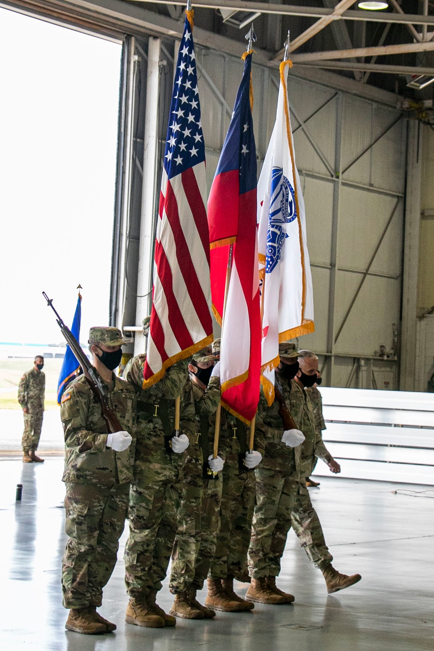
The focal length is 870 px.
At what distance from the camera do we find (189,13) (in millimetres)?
6252

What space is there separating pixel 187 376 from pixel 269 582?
162cm

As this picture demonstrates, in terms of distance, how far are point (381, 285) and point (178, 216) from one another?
16.0 m

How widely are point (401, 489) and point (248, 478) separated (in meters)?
9.21

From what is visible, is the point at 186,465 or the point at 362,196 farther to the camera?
the point at 362,196

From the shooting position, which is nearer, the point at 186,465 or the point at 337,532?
the point at 186,465

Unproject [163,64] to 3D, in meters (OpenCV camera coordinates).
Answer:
(-1.03, -5.00, 16.62)

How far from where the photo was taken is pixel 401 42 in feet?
69.0

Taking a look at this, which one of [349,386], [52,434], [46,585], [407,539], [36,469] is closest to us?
[46,585]

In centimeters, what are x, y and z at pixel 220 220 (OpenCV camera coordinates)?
(3, -75, 620)

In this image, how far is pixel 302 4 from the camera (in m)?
19.5

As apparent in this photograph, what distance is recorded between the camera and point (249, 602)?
18.8 ft

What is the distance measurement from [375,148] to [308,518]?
16109mm

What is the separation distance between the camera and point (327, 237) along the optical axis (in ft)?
65.7

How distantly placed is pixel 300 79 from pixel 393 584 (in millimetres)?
14572

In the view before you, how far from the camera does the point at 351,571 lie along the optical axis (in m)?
7.34

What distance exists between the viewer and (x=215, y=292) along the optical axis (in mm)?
6480

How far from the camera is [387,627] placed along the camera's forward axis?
5.45 metres

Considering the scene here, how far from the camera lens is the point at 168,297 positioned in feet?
18.6

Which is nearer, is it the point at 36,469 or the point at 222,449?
the point at 222,449

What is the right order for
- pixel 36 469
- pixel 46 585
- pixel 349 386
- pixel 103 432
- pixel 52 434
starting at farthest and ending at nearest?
pixel 52 434
pixel 349 386
pixel 36 469
pixel 46 585
pixel 103 432

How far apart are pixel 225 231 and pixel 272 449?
5.17 ft

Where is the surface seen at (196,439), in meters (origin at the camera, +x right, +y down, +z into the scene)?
(-0.13, 0.72, 5.48)
